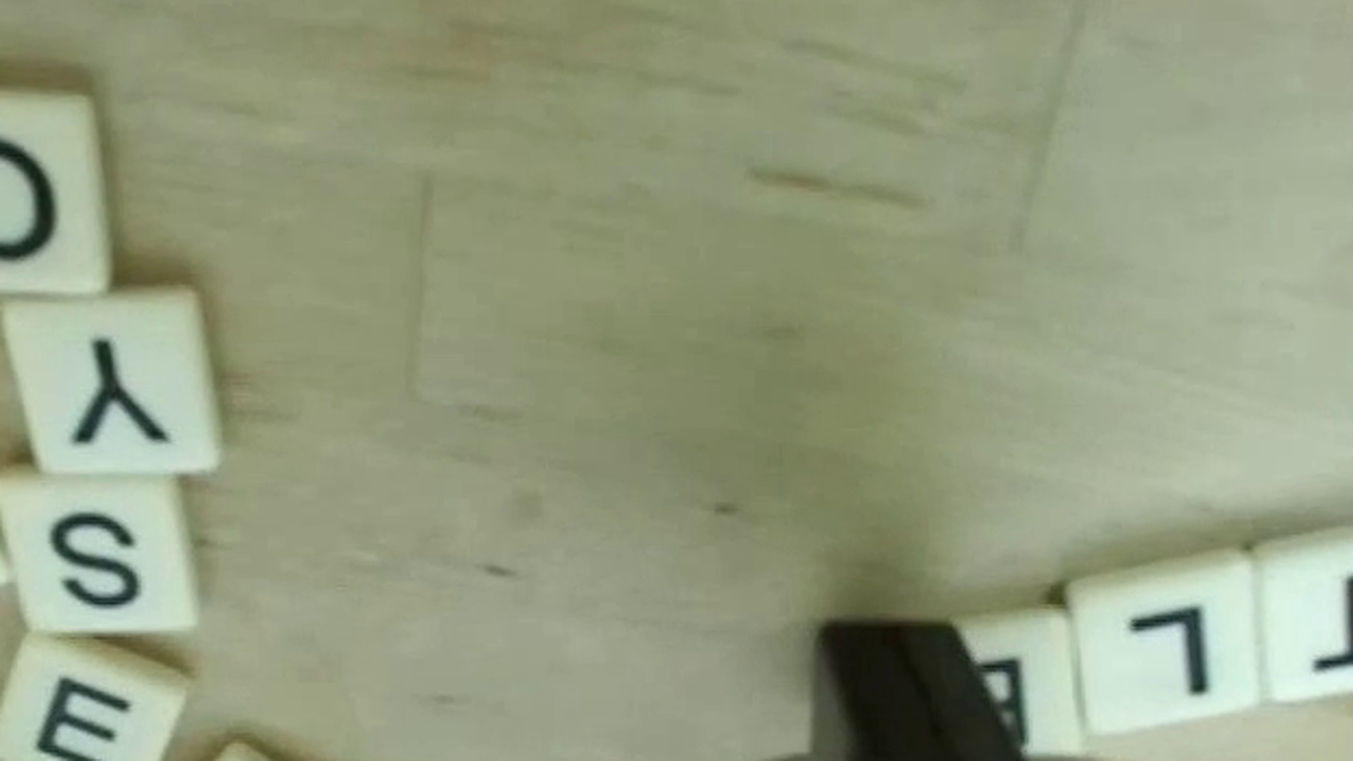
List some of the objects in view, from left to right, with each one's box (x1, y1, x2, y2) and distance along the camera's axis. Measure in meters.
white letter tile: [4, 289, 222, 474]; 0.156 m
white letter tile: [1068, 550, 1262, 735]; 0.168 m

